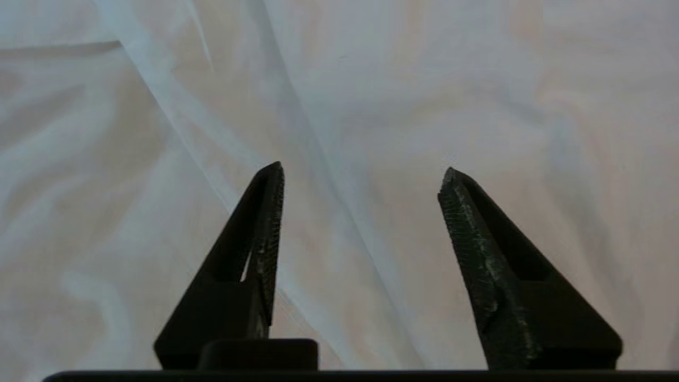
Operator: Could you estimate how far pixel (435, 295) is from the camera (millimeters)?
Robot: 189
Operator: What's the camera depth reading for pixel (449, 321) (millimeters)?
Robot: 192
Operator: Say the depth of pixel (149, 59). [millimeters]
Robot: 145
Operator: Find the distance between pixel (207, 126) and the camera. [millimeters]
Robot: 157
